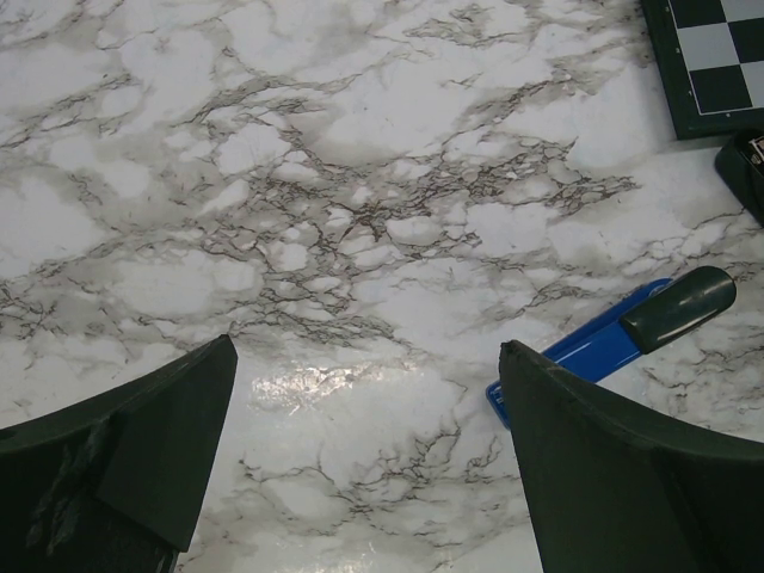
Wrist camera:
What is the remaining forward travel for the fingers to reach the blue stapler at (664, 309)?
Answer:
7 cm.
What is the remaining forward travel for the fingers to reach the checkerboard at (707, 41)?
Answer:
27 cm.
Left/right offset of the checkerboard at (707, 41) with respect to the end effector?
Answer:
About 24 cm to the right.
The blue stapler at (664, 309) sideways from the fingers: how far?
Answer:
It comes to 16 cm to the right.
